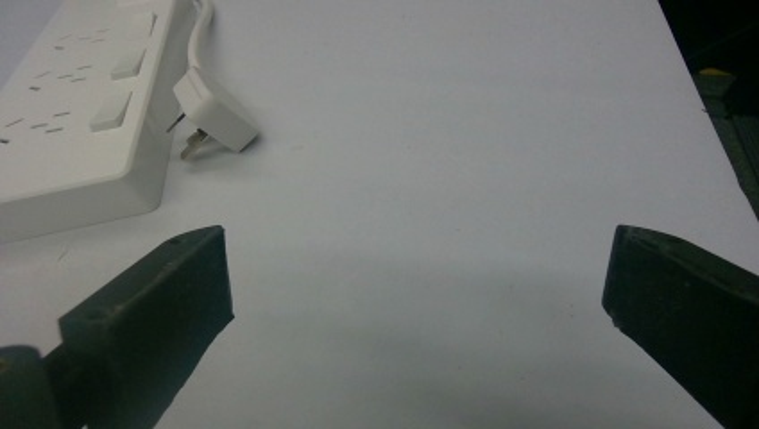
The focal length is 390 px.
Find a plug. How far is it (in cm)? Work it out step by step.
Pixel: (212, 109)
Edges: (174, 93), (228, 147)
Span in the image = sqrt((228 - 174)^2 + (147 - 93)^2) = 76 px
Physical span ≈ 3.5 cm
Distance = focal length * physical span / span in the image = 390 * 3.5 / 76 = 18.0 cm
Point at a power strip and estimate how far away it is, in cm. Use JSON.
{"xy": [88, 100], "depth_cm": 19.9}
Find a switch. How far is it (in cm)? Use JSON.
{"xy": [106, 120], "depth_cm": 18.2}
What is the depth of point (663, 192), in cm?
16.2
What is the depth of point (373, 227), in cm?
16.4
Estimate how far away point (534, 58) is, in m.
0.23
